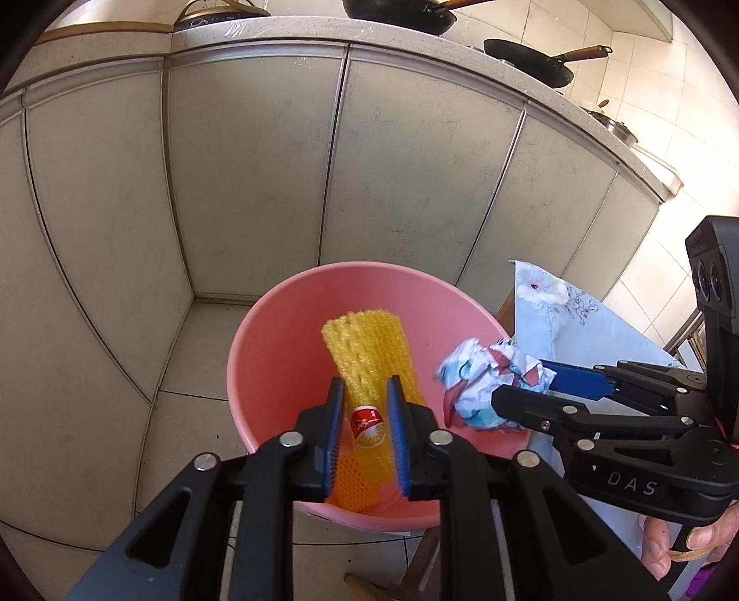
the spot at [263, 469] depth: 6.2 centimeters
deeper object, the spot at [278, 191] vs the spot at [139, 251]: the spot at [278, 191]
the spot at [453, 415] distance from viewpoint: 16.4 centimeters
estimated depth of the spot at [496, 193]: 59.8 centimeters
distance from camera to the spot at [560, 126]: 45.2 centimeters
